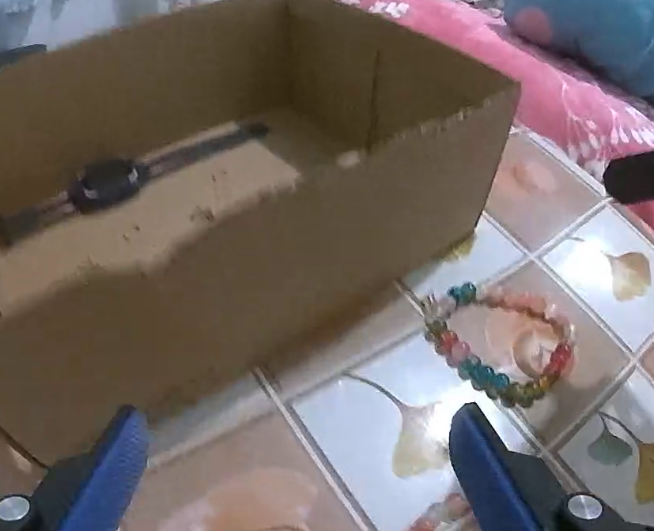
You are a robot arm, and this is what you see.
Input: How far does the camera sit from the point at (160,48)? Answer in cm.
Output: 31.9cm.
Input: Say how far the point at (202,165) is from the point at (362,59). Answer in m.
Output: 0.145m.
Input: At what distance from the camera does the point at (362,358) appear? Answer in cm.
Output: 25.4cm.
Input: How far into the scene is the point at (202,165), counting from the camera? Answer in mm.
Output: 358mm.
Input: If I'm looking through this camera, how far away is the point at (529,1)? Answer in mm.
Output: 488mm.
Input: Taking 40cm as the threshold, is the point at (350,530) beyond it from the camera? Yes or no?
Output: No.
